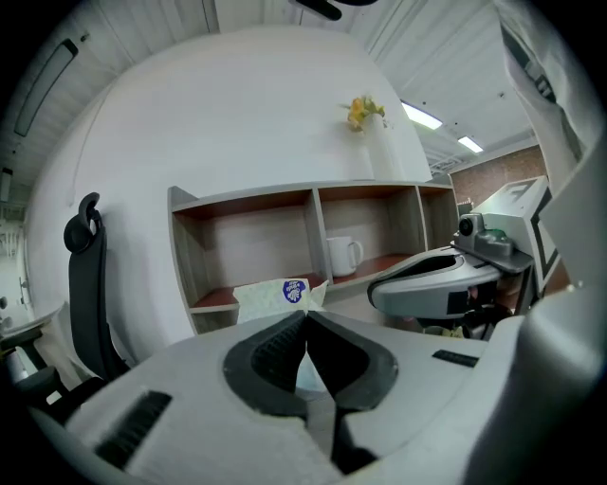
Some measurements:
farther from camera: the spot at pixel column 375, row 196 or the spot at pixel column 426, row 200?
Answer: spot at pixel column 426, row 200
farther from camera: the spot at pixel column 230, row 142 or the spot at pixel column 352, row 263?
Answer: spot at pixel column 230, row 142
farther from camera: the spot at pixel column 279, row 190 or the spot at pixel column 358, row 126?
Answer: spot at pixel column 358, row 126
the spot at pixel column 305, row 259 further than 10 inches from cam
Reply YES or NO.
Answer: YES
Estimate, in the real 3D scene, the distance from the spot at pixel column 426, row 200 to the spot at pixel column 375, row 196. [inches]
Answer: 12.0
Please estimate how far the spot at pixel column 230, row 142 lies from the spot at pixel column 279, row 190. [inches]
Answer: 11.9
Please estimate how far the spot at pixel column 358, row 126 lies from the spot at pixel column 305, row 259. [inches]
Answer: 18.9
